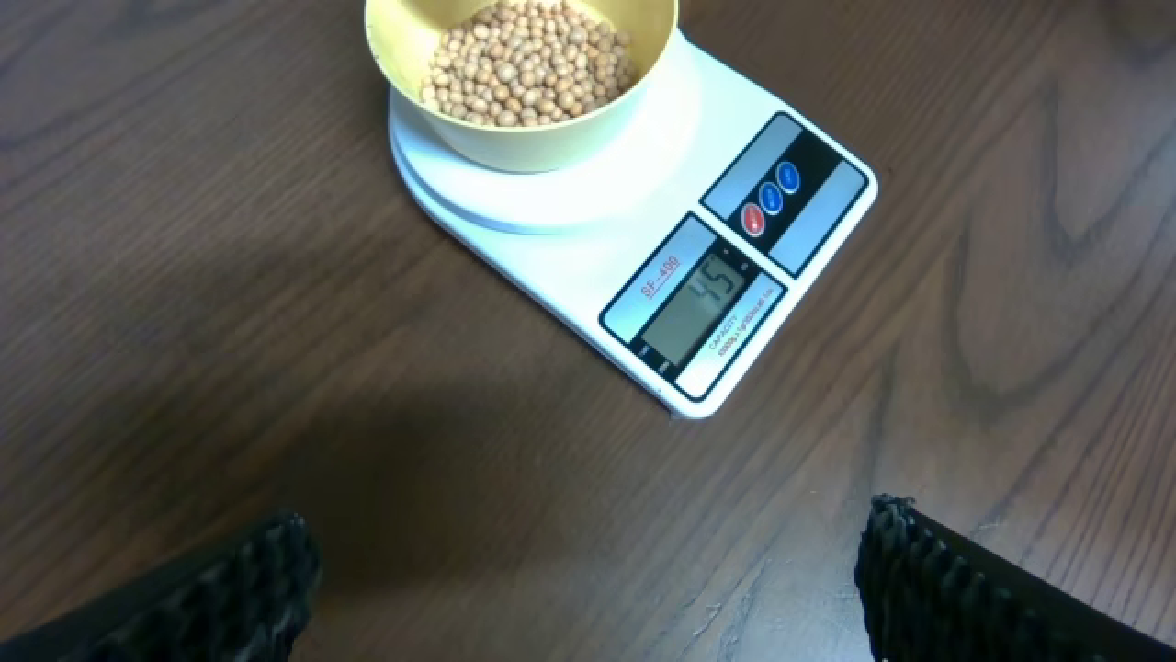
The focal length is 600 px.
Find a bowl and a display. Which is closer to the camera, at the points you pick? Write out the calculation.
Bowl: at (557, 153), depth ≈ 23.0 cm
Display: at (712, 285), depth ≈ 25.6 cm
Compare the depths: 23.0 < 25.6
Closer to the camera: bowl
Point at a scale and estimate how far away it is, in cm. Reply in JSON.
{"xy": [671, 239], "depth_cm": 26.0}
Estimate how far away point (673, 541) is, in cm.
23.7
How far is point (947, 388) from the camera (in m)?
0.26
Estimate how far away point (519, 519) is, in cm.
23.9
